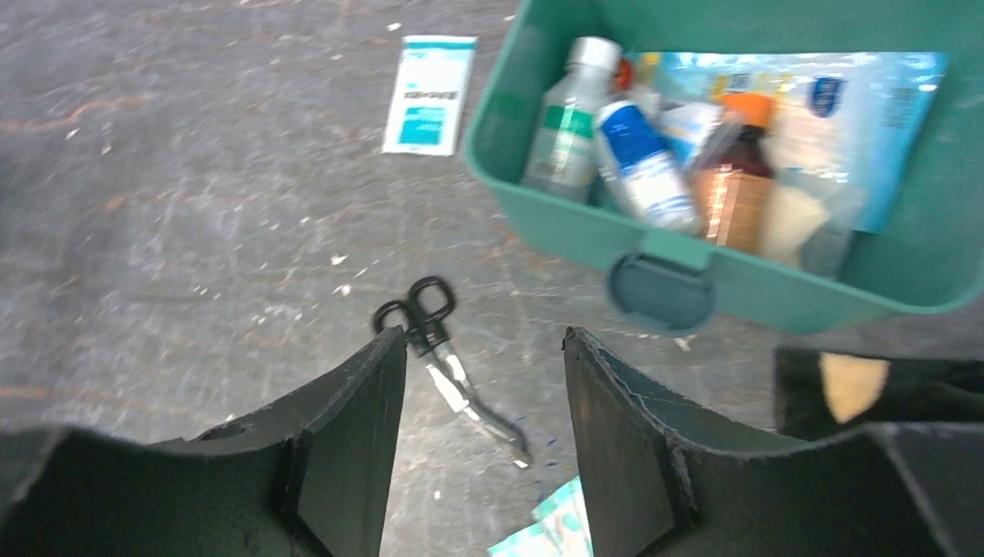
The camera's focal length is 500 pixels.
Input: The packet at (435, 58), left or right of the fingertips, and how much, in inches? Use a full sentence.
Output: Compared with the fingertips, the packet at (435, 58) sits off to the side by 1.6 in left.
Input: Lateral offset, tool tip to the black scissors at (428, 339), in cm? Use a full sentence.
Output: The left/right gap between the gripper fingers and the black scissors at (428, 339) measures 4.1 cm left.
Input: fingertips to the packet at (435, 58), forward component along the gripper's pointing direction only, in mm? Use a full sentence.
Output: In the pointing direction, the distance still to close between the jaws and the packet at (435, 58) is 308 mm.
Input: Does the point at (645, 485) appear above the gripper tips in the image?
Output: No.
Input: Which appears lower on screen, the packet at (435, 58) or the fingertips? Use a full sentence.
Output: In the image, the fingertips appear lower than the packet at (435, 58).
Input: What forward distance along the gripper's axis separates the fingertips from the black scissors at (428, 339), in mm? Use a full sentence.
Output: The forward offset of the black scissors at (428, 339) from the gripper's fingertips along the gripper's pointing direction is 107 mm.
